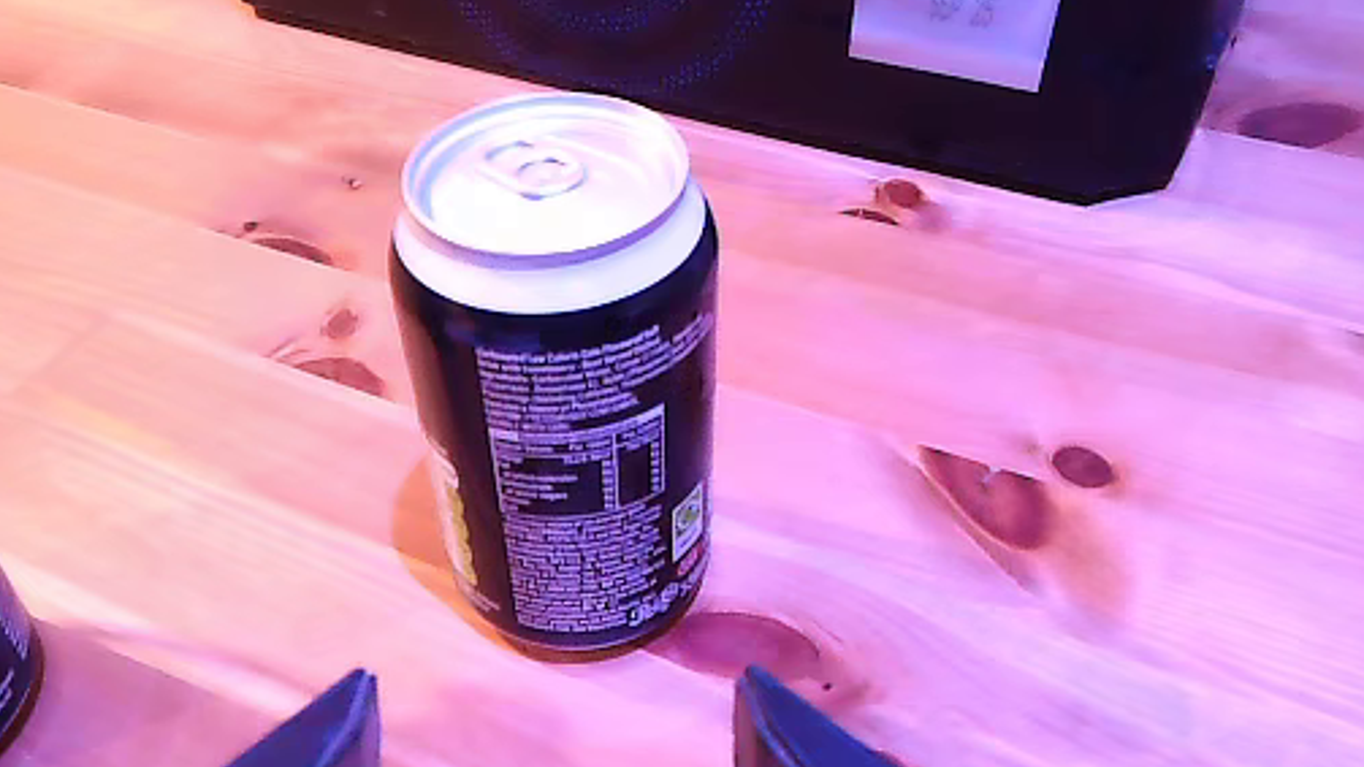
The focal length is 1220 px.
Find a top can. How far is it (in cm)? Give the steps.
Position in the image: (532, 180)
Endpoints: (405, 178), (687, 178)
Span in the image = 687 − 405 = 282 px
Physical span ≈ 5.4 cm
Depth = focal length × physical span ÷ span in the image = 1220 × 5.4 ÷ 282 = 23.4 cm
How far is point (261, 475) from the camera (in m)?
0.340
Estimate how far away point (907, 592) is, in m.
0.294
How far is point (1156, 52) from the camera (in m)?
0.362
